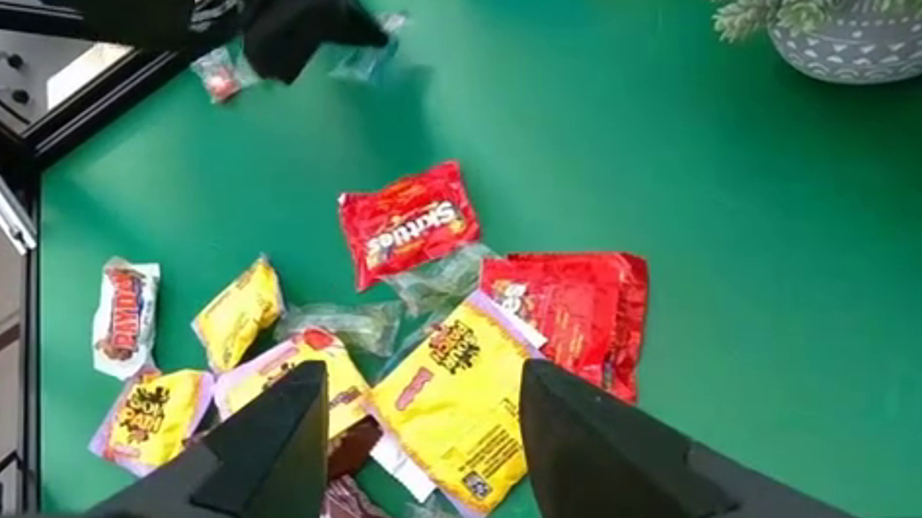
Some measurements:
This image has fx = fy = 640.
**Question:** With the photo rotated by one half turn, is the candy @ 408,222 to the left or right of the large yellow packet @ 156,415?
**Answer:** Left.

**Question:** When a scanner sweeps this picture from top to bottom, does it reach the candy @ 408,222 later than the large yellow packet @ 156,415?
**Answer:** No.

